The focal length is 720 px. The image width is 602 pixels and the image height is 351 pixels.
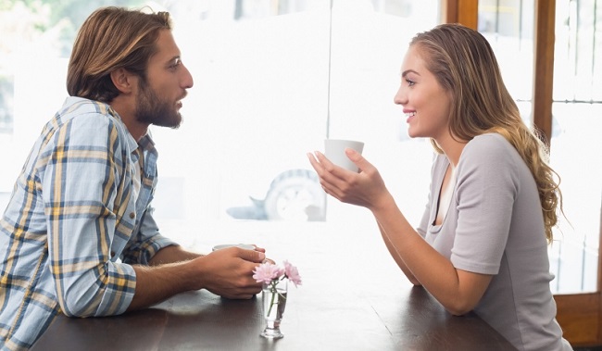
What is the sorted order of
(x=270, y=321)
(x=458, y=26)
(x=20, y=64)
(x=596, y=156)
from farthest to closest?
(x=20, y=64)
(x=596, y=156)
(x=458, y=26)
(x=270, y=321)

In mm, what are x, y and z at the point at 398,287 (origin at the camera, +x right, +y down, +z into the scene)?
(226, 259, 1661)

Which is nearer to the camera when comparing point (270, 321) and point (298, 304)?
point (270, 321)

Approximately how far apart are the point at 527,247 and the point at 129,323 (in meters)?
0.85

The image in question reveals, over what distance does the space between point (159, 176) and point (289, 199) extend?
0.99m

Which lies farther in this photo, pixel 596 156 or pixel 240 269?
pixel 596 156

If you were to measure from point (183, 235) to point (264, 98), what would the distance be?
10.1ft

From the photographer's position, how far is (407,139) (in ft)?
17.7

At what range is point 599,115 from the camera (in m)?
3.52

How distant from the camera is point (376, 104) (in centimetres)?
536

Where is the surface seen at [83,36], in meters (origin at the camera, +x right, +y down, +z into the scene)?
(-0.52, -0.33, 1.73)

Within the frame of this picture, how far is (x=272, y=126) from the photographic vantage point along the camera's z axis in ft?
17.4

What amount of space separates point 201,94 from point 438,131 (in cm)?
361

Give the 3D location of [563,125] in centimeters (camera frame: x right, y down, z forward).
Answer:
(126, -24, 346)

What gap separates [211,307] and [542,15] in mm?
2567

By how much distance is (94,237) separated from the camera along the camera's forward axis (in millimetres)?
1344

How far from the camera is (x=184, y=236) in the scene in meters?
2.29

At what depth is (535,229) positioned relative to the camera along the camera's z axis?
61.5 inches

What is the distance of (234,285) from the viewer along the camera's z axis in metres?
1.46

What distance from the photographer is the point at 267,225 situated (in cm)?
268

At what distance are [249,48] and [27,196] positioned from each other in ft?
12.8

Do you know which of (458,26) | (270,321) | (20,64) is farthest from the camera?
(20,64)
